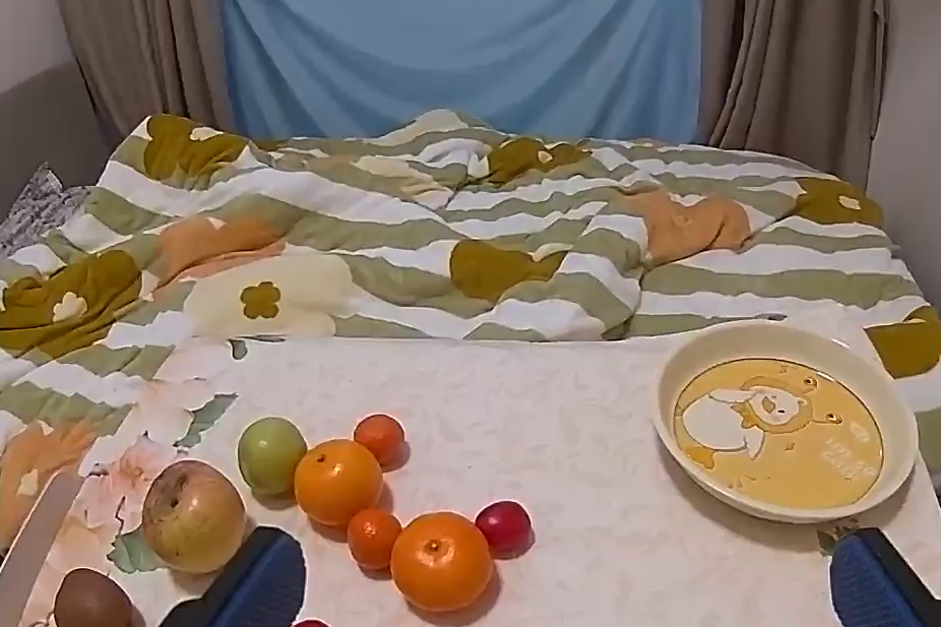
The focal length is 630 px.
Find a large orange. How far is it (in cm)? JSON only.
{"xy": [442, 565], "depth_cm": 32.3}
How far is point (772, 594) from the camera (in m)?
0.345
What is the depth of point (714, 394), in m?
0.475
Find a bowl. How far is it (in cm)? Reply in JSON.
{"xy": [769, 424], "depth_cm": 44.9}
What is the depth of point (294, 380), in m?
0.496
